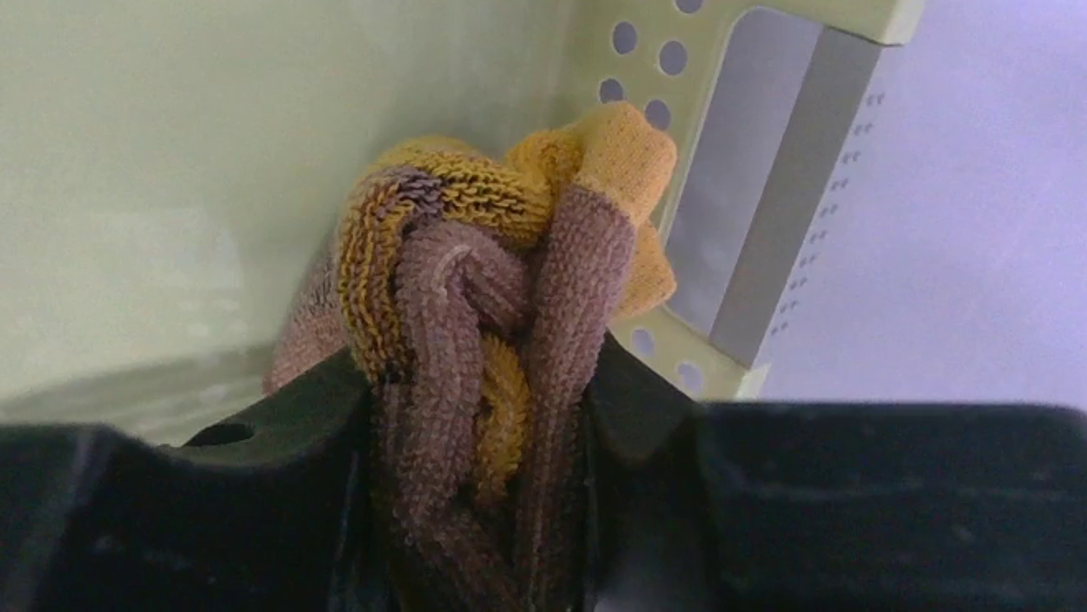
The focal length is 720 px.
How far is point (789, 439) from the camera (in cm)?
3.3
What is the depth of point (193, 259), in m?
0.15
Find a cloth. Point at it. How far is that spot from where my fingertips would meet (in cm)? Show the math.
Where the fingertips would meet: pixel (498, 303), depth ≈ 14.9 cm
Cloth: pixel (485, 264), depth ≈ 9.7 cm
Ahead = object depth − fingertip depth = 9.7 − 14.9 = -5.2 cm
Right of the fingertips ≈ 0.0 cm
Down from the fingertips ≈ -1.2 cm
Total distance = √(ahead² + right² + down²) = √((-5.2)² + 0.0² + (-1.2)²) = 5.3 cm
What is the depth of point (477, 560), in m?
0.09
